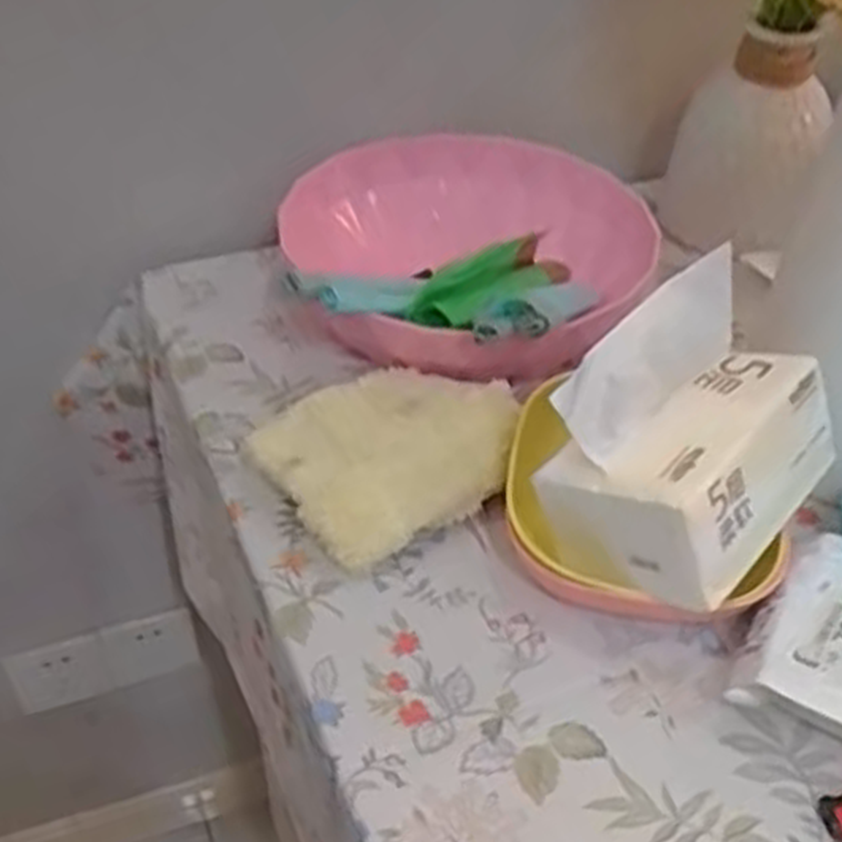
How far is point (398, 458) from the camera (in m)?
0.540
